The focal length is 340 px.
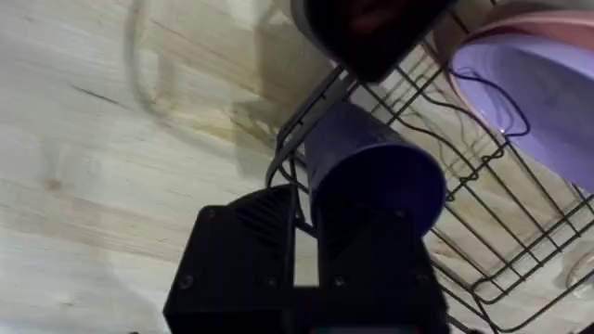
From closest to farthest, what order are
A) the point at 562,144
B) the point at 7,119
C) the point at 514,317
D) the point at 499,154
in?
the point at 7,119
the point at 562,144
the point at 499,154
the point at 514,317

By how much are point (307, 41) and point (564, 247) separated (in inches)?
15.80

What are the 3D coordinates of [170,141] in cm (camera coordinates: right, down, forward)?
(-10.5, -1.7, 27.2)

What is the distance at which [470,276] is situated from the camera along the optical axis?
0.42m

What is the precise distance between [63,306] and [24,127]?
0.18m

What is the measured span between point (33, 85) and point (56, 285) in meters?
0.19

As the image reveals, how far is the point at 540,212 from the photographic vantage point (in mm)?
392

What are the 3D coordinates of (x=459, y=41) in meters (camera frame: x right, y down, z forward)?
(0.131, -0.100, 0.280)

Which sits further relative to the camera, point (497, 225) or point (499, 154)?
point (497, 225)

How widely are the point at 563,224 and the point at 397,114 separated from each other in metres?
0.28

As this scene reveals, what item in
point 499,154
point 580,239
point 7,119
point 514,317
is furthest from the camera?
point 514,317

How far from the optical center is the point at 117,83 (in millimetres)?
246

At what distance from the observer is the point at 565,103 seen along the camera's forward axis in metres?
0.23

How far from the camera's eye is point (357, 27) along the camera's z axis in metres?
0.18

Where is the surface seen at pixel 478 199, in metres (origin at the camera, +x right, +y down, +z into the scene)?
(0.187, 0.039, 0.358)

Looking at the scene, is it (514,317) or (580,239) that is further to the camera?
(514,317)

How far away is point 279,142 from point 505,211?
27.9 cm

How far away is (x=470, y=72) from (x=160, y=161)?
256 mm

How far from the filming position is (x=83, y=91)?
0.801 ft

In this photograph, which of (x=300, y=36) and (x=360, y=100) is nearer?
(x=300, y=36)

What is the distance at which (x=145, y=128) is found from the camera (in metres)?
0.26

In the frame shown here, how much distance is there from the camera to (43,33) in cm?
22.5

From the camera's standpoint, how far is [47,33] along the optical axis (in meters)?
0.23
